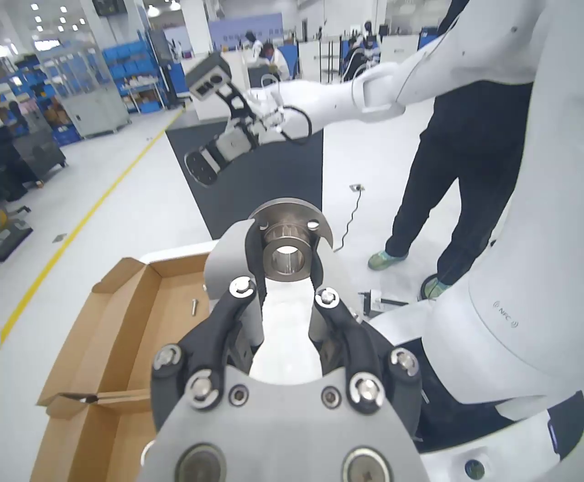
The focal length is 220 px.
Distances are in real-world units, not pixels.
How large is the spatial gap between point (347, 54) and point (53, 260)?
6583 millimetres

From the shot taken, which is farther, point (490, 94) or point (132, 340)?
point (490, 94)

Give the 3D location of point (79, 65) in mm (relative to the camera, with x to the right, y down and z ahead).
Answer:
(-4209, -3658, 3976)

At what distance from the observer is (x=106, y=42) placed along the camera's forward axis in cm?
421.5

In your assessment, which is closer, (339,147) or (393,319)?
(393,319)

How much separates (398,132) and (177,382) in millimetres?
4032

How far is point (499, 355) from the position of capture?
282mm

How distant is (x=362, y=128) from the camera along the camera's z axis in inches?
136.73

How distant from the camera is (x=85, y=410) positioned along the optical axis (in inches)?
13.41

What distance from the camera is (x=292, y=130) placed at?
440 mm

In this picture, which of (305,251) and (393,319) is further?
(393,319)

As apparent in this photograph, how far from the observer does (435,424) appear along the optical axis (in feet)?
1.901

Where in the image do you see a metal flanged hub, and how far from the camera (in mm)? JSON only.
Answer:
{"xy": [292, 207], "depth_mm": 128}

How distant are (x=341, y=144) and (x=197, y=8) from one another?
5.903 m

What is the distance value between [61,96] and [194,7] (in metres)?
3.894

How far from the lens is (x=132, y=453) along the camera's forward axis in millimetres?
338

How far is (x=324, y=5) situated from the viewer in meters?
5.199

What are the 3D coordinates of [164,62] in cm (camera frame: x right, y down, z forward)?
(-304.5, -456.0, 517.2)
